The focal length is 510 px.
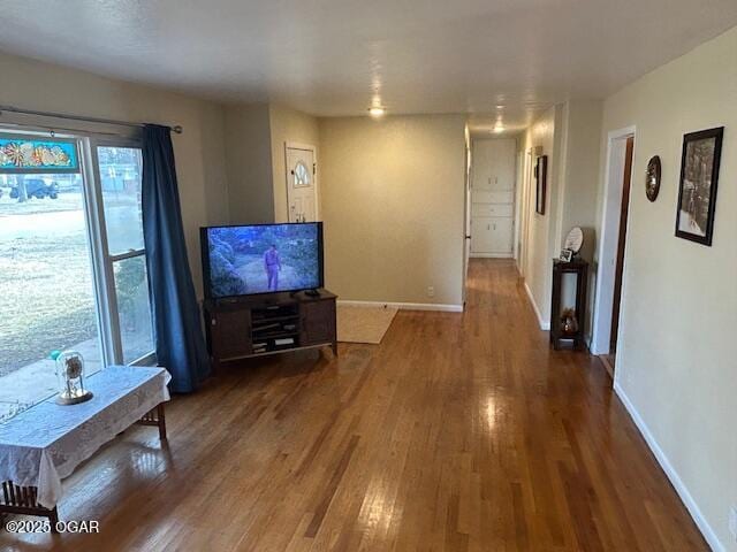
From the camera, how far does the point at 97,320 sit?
11.5 ft

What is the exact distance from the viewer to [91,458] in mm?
3086

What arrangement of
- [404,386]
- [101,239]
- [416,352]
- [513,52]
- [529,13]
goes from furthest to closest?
[416,352], [404,386], [101,239], [513,52], [529,13]

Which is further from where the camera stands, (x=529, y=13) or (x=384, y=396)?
(x=384, y=396)

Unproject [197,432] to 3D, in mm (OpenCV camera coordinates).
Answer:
(-1148, 1055, 3391)

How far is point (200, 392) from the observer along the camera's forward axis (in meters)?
4.04

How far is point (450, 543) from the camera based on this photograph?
7.63ft

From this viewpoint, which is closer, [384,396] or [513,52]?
[513,52]

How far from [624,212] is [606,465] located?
2409mm

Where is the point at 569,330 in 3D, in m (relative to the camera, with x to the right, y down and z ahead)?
(1.93, 0.52, 4.84)

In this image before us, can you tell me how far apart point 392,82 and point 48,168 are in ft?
7.47

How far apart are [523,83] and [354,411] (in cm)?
272

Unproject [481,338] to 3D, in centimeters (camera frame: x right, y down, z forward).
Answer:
(118, 65, 525)

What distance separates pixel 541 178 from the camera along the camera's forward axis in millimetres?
5805

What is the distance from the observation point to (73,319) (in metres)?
3.31

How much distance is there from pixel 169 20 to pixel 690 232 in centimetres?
268

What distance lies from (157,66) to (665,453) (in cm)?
374

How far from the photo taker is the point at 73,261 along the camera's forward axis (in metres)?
3.28

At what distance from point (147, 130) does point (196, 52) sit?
1.14 meters

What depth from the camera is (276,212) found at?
16.0 feet

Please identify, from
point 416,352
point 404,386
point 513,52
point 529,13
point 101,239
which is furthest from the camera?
point 416,352

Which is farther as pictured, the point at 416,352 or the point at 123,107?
the point at 416,352

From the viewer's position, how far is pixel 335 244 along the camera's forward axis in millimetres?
6410
